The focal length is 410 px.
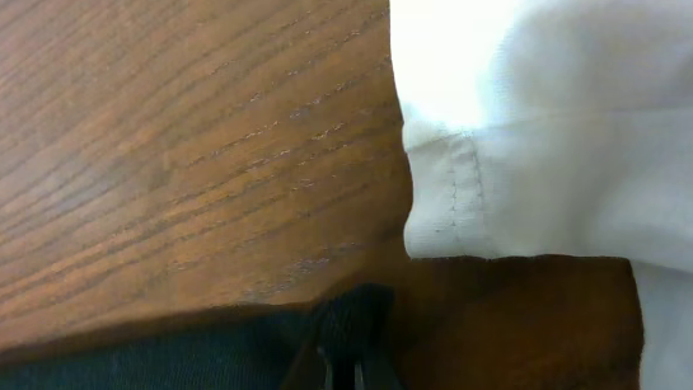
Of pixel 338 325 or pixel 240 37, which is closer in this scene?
pixel 338 325

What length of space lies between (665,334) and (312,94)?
0.304 ft

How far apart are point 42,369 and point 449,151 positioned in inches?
5.94

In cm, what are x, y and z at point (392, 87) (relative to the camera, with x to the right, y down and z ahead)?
(1.1, -2.6, 10.1)

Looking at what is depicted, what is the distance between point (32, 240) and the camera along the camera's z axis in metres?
0.15

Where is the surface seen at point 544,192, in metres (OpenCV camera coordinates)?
(0.040, 0.000, 0.083)

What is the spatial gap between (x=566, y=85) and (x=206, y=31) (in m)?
0.10

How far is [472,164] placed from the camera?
87 millimetres

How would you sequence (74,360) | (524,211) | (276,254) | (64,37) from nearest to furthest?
(524,211)
(276,254)
(74,360)
(64,37)

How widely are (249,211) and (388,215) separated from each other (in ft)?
0.13

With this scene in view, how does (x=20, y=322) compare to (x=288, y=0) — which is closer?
(x=288, y=0)

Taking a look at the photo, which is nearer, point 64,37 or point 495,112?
point 495,112

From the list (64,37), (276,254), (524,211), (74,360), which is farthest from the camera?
(64,37)

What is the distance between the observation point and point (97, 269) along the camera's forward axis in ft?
0.44

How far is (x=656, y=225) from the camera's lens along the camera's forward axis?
2.95 inches

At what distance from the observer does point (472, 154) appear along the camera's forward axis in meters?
0.09

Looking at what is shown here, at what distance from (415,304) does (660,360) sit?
4.7 cm

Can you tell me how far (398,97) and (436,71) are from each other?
0.036 feet

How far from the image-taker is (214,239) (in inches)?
4.59

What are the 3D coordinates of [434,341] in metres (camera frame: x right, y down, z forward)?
(0.019, 0.032, 0.090)

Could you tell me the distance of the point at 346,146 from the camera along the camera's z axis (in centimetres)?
10.4

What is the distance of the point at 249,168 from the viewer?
115 mm

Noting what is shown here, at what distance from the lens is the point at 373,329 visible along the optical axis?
0.295 feet
